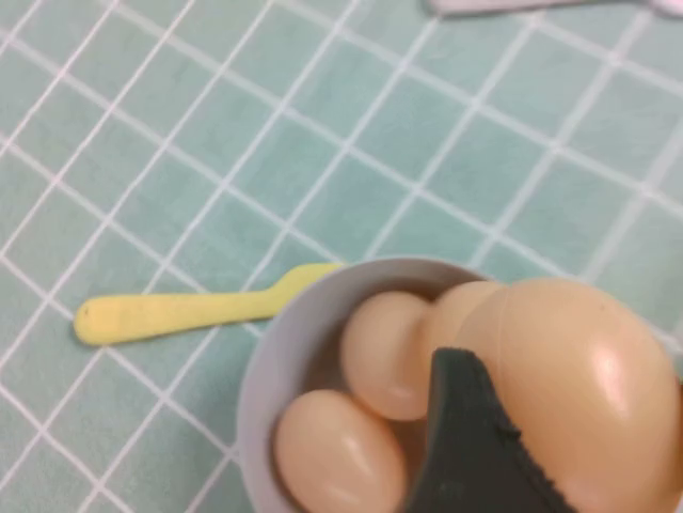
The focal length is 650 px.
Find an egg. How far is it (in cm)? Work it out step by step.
Position in the image: (339, 462)
Opposite edges: (274, 451), (400, 451)
Size in the image = 400 - 274 = 126 px
Real size ≈ 4.7 cm
Depth = focal length · real size / size in the image = 650 · 4.7 / 126 = 24.2 cm
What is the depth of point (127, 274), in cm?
32.4
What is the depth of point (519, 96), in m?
0.30
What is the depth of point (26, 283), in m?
0.34
